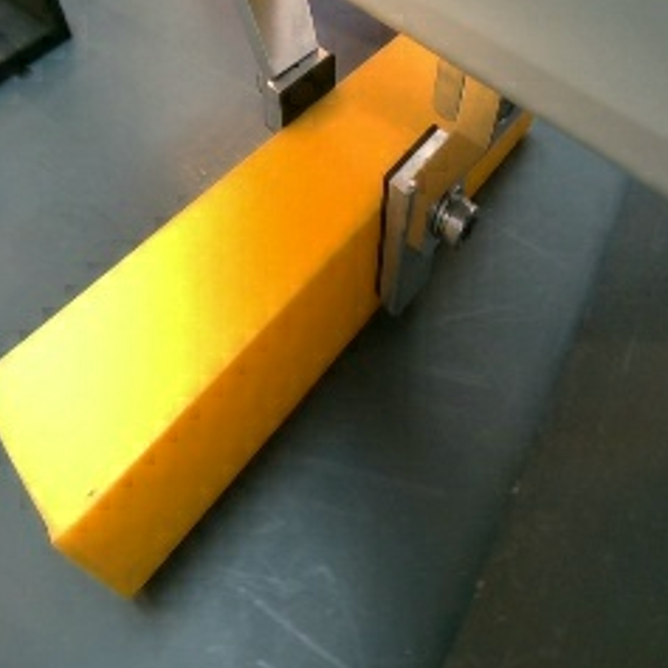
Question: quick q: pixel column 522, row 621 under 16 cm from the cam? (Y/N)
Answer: Y

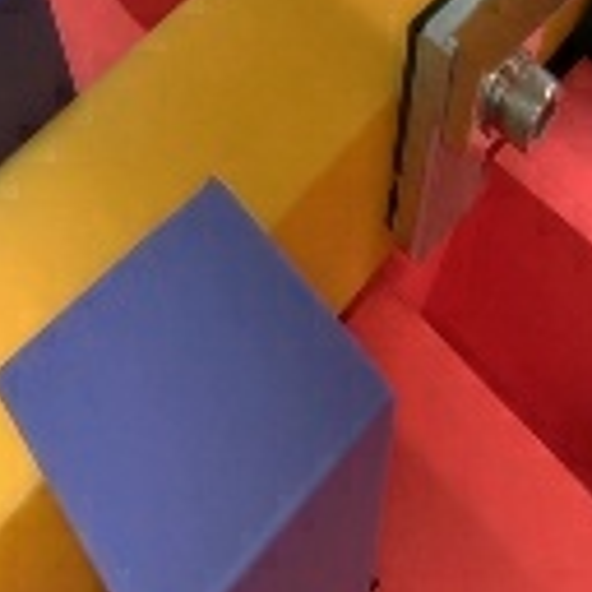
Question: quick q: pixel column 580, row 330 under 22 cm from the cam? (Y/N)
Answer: Y

